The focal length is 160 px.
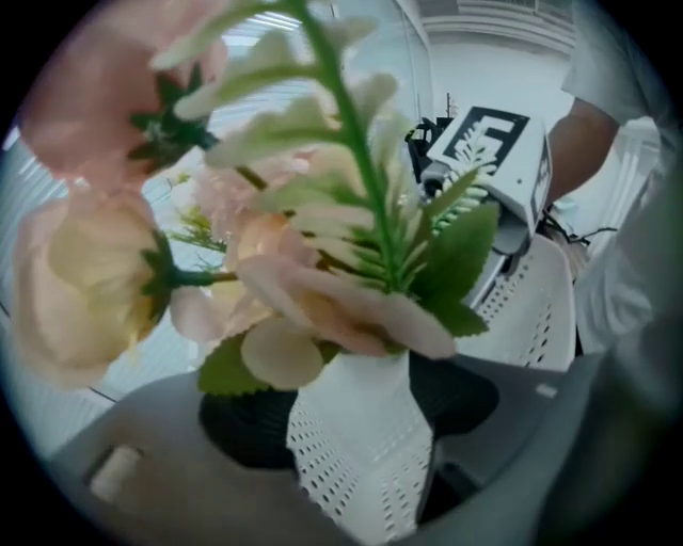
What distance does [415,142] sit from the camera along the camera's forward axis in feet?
2.077
